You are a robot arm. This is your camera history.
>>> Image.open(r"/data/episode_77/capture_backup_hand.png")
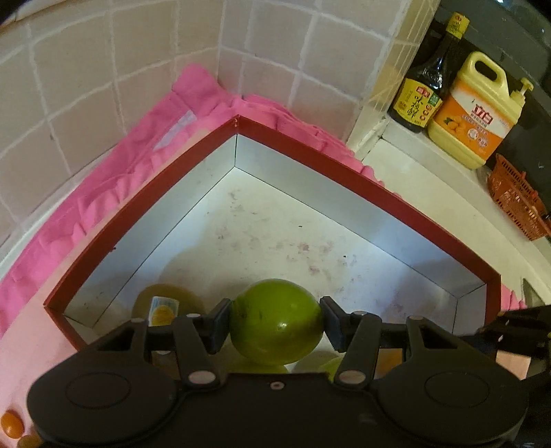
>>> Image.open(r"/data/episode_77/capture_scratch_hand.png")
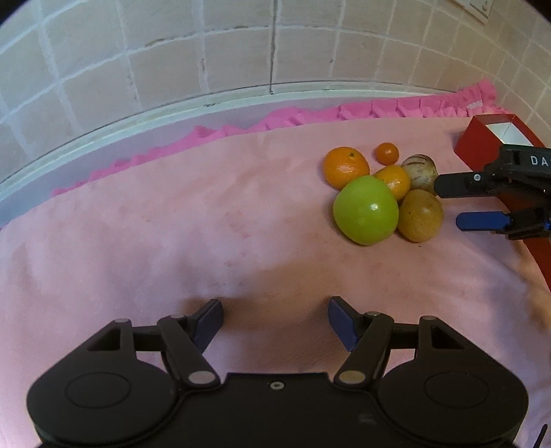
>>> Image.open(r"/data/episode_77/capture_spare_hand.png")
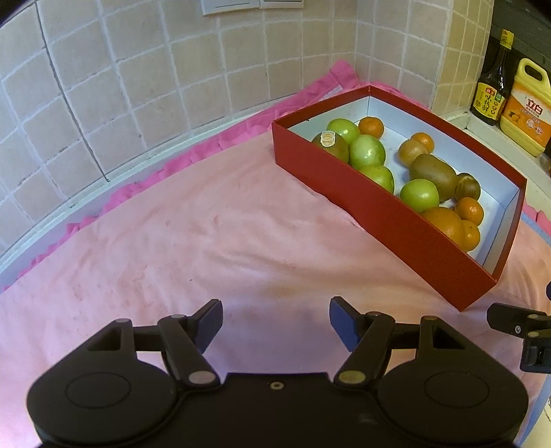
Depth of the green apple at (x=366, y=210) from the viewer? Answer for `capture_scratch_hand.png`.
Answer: 165 mm.
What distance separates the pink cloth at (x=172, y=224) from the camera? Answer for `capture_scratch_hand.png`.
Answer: 185 mm.
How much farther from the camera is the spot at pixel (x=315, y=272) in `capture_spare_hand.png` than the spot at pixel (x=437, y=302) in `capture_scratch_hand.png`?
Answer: 67 mm.
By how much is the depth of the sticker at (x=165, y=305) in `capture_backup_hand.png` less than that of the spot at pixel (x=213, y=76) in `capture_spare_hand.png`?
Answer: 174 mm.
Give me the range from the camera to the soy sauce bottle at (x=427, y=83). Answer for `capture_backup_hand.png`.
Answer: 324 mm.
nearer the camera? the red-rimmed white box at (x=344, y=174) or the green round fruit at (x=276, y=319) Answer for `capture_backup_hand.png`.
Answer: The green round fruit.
